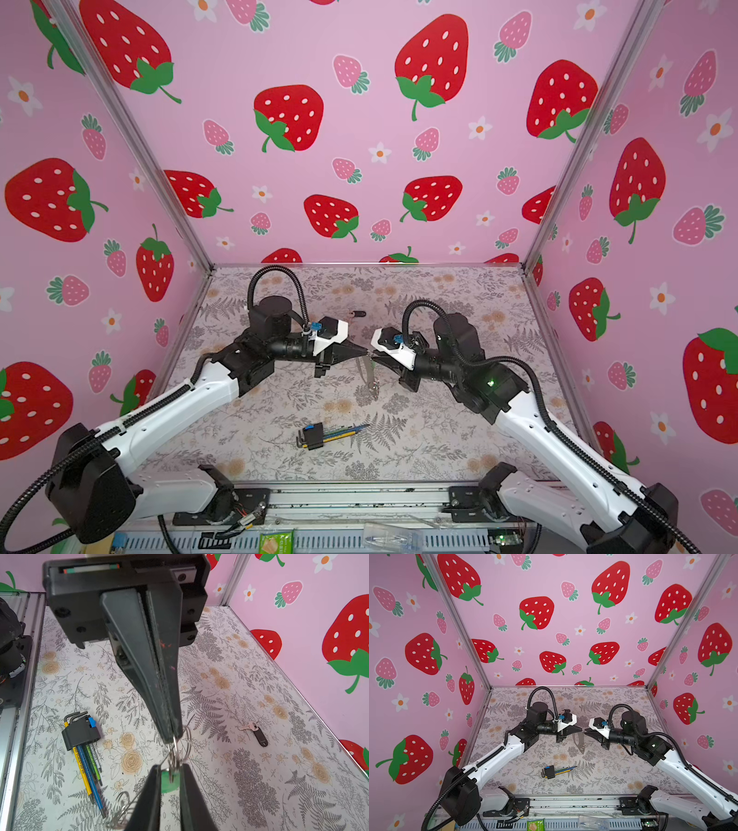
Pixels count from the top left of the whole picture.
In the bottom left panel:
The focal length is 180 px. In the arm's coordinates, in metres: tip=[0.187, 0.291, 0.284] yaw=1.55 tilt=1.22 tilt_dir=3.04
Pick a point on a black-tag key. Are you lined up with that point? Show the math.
Black-tag key: at (257, 734)
Spot straight below the gripper: (130, 826)
Offset right in the image ≈ 0.282 m
Offset up in the image ≈ 0.165 m
Image right, in the arm's axes = (cos(yaw), sin(yaw)) = (cos(1.55), sin(1.55)) = (0.021, 1.000)
Image up, in the arm's axes = (-sin(yaw), cos(yaw)) = (-1.000, 0.021)
Move = offset right · image right + offset up · image up = 0.282 · (0.021, 1.000) + 0.165 · (-1.000, 0.021) = (-0.159, 0.285) m
Target = tip + move = (0.187, 0.291) + (-0.159, 0.285) = (0.028, 0.576) m
Distance to move = √((-0.159)² + 0.285²) = 0.326 m
Lined up (within 0.02 m)? 0.326 ≥ 0.02, so no
